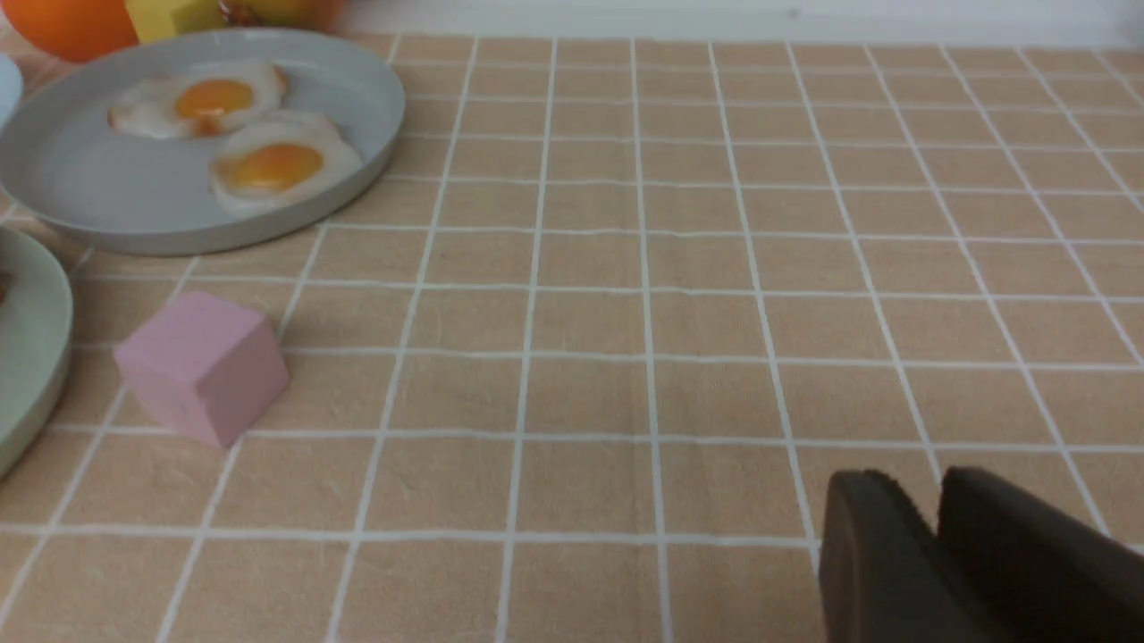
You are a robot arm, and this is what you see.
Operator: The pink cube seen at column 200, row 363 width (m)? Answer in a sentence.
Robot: The real-world width of the pink cube seen at column 200, row 363 is close to 0.052 m.
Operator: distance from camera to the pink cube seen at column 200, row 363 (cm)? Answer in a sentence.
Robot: From the viewpoint of this photo, the pink cube seen at column 200, row 363 is 26.0 cm away.
